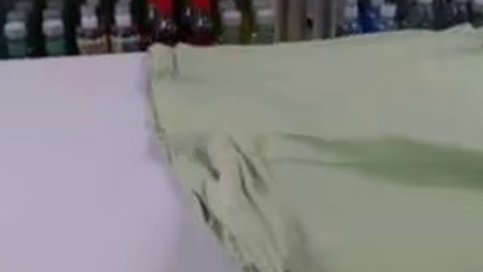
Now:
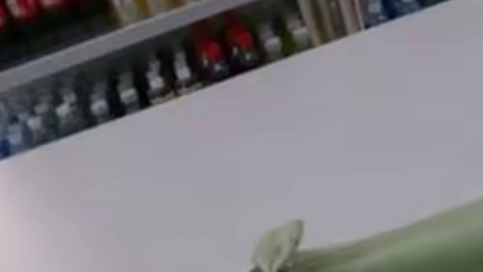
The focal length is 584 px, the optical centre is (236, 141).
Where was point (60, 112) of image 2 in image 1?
out of view
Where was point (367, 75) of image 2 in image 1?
[376, 103]
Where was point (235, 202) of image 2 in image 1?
[161, 253]
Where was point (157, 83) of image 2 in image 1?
[90, 22]
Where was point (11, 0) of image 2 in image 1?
out of view
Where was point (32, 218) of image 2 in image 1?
out of view
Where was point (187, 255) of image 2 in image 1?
out of view
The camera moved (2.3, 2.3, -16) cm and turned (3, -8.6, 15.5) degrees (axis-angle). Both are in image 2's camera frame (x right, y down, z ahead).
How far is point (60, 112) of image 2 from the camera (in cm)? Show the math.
In image 1: out of view, so can't triangulate
Estimated depth ~ 135.4 cm
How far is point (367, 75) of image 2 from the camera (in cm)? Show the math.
In image 1: (376, 103)
Lens distortion: small
Corrected for the turn = (376, 103) rotated by (-3, 8.6, -15.5) degrees = (459, 83)
Disparity in x = 459 - 367 = 92 px
Pixels from centre = 459 - 236 = 223 px
Depth = (focal length * move right - pixels from centre * move ahead) / disparity = (584 * 2.3 - 223 * (-16)) / 92 = (1343.2 - (-3568)) / 92 = 4911.2 / 92 = 53.4 cm
